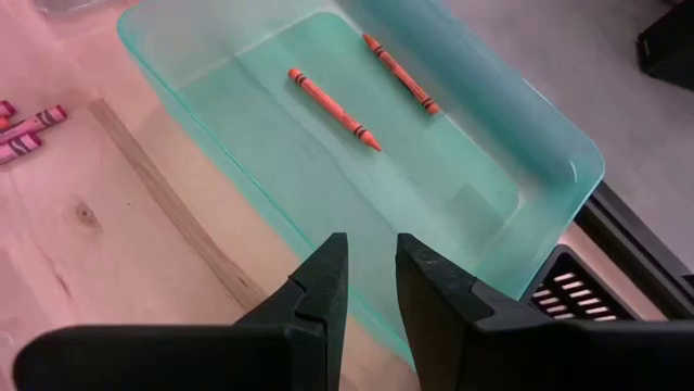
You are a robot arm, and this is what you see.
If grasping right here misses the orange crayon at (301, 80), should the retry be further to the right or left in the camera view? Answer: left
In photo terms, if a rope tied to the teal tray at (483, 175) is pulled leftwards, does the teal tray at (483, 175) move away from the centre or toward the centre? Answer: toward the centre
